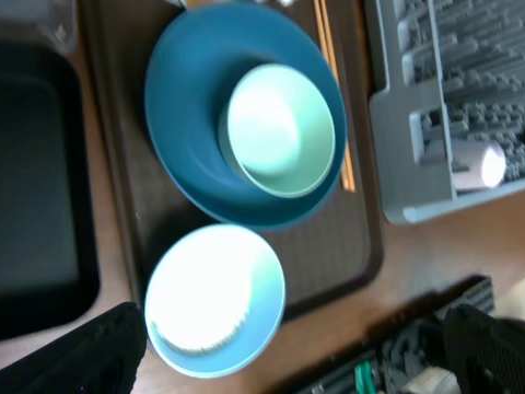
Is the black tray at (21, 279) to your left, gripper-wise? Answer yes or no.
yes
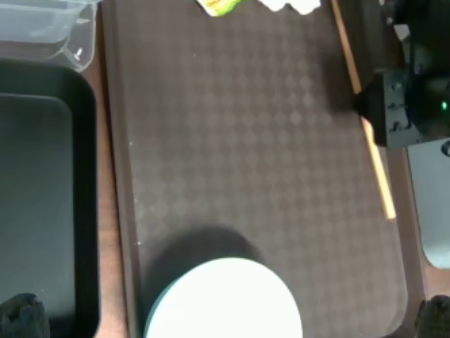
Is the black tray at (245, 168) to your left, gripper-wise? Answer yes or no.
no
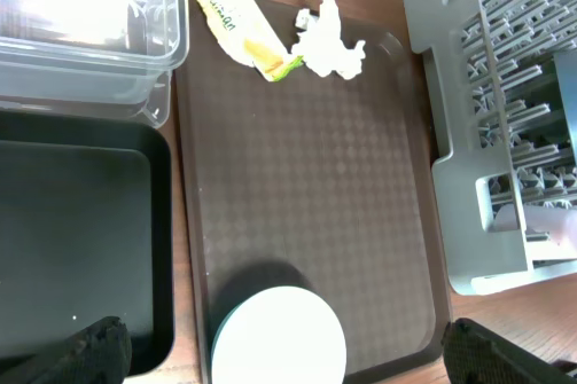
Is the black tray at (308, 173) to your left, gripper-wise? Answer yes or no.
no
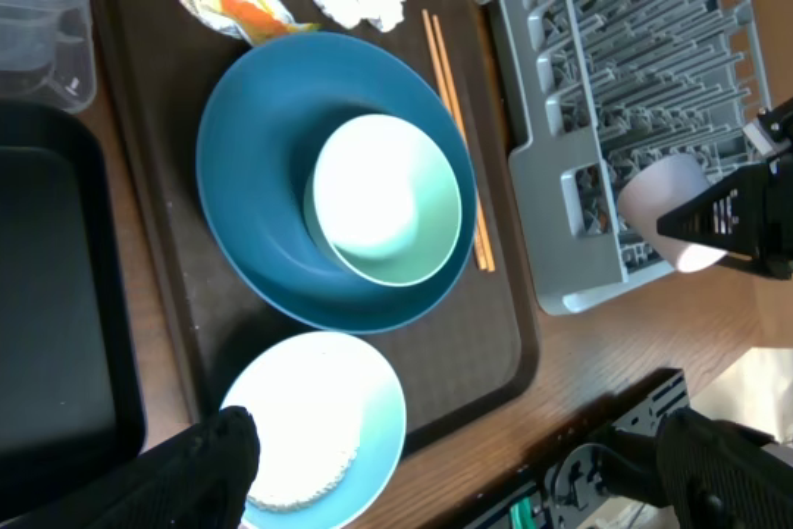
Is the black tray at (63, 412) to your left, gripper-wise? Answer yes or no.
yes
